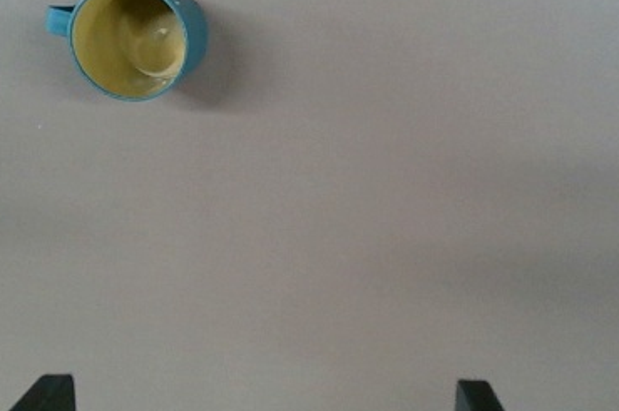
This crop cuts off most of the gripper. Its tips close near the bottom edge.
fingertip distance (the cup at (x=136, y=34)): 42 centimetres
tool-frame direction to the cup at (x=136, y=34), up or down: up
